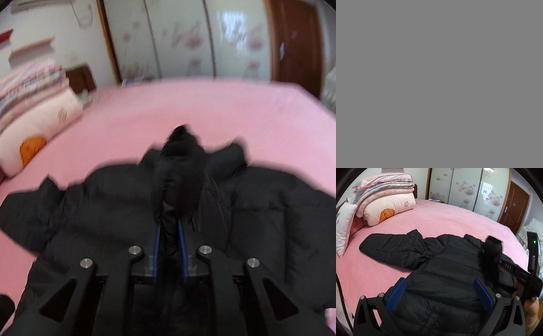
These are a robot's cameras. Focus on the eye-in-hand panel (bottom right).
> Estimate depth: the black puffer jacket seen at column 446, row 271.
(A) 0.996 m
(B) 0.366 m
(C) 0.221 m
(D) 0.603 m
C
> How much distance separates the camera from the pink bed seen at column 439, row 219?
(A) 0.974 m
(B) 0.375 m
(C) 0.605 m
C
> distance camera the spot at pixel column 381, row 288
(A) 0.684 m
(B) 0.187 m
(C) 0.357 m
(D) 0.097 m
B
